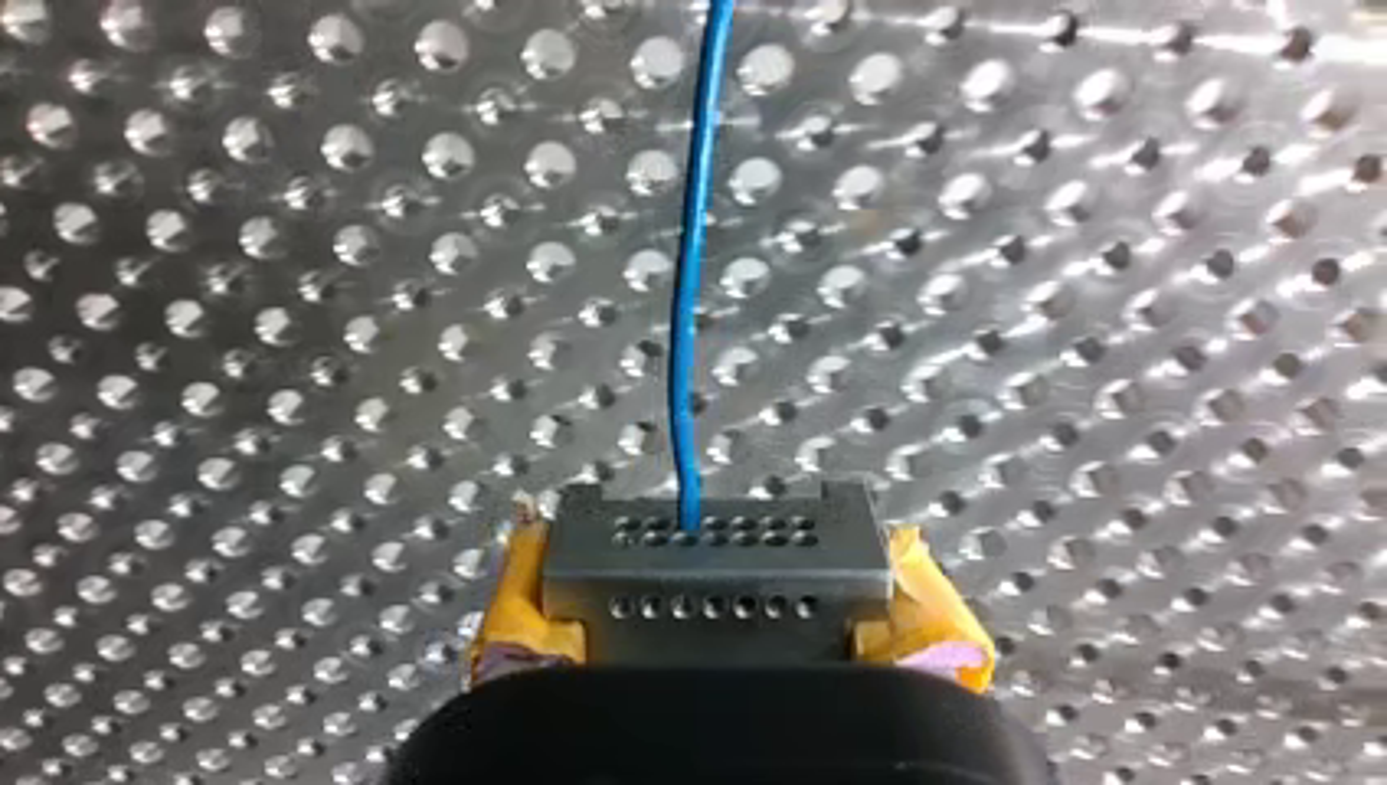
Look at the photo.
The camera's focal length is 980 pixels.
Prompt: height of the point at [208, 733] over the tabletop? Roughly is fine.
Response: about 0 cm

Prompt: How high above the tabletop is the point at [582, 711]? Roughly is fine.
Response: about 13 cm

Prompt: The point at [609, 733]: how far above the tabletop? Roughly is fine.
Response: about 13 cm

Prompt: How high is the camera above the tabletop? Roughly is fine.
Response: about 19 cm

